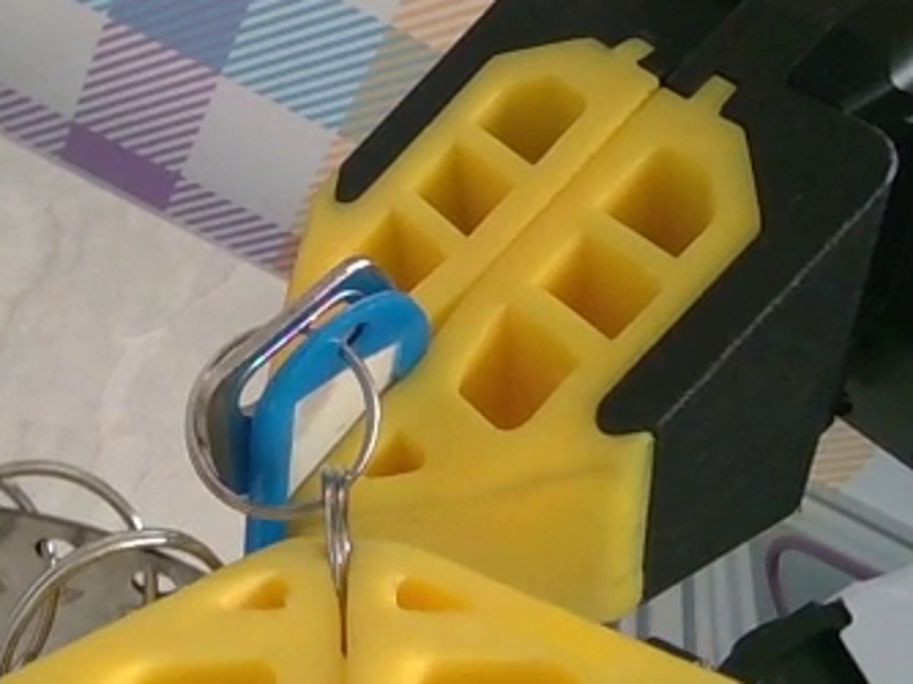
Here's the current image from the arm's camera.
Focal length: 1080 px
- How do I get my jaws over to the blue key tag? Need all three directions. I need it in centimetres.
- 0.3 centimeters left, then 1.0 centimeters up, then 1.5 centimeters forward
